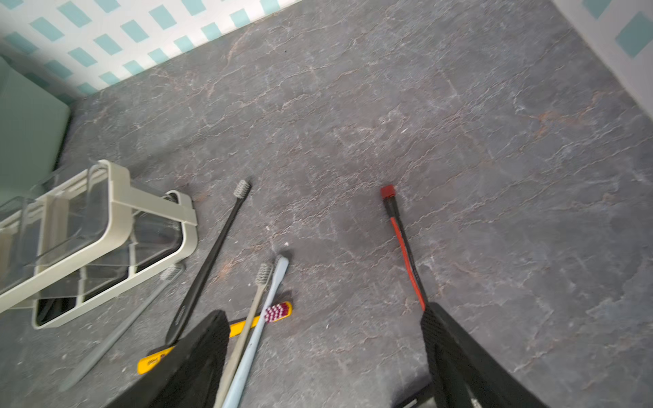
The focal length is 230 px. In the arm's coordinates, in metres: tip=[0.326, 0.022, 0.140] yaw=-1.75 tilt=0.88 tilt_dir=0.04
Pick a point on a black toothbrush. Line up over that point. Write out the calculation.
Black toothbrush: pixel (182, 316)
Going straight down, the gripper lands at: (358, 311)
Offset right in the picture ~ -0.193 m
Offset up in the picture ~ -0.008 m
Picture right, in the arm's axes = (cos(yaw), sin(yaw)) = (cos(-1.75), sin(-1.75)) = (-0.178, -0.984)
Picture up, in the arm's axes = (-sin(yaw), cos(yaw)) = (0.984, -0.178)
Move = offset right * picture right + offset up * picture up = -0.193 * (-0.178, -0.984) + (-0.008) * (0.984, -0.178) = (0.026, 0.191) m
Goal = tip + move = (0.326, 0.022) + (0.026, 0.191) = (0.352, 0.213) m
Distance to move = sqrt(0.026**2 + 0.191**2) = 0.193 m
Lined up already (within 0.02 m)? 0.193 >= 0.02, so no
